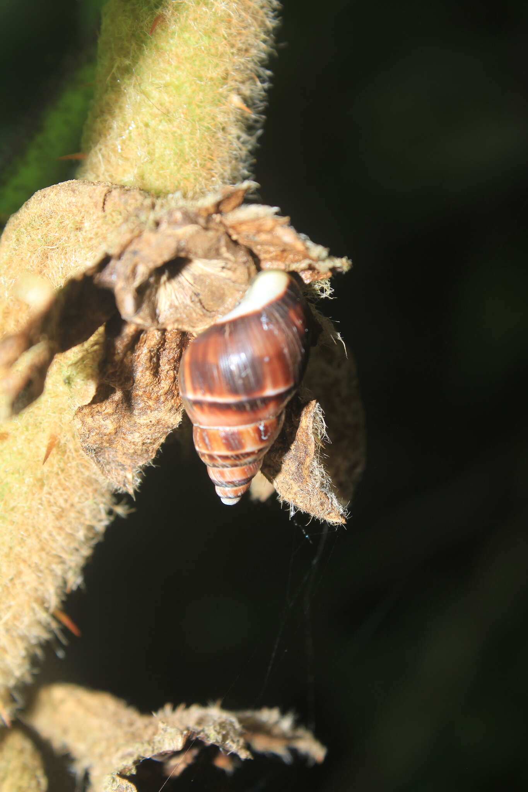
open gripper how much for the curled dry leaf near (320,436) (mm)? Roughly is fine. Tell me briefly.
Maybe 9mm.

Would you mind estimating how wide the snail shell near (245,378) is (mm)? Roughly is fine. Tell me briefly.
Something like 10mm.

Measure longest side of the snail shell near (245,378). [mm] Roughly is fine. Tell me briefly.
around 20mm

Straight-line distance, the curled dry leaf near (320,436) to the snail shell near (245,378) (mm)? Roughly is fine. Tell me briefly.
Close to 15mm.

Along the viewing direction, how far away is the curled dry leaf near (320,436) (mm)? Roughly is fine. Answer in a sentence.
It's about 64mm away.

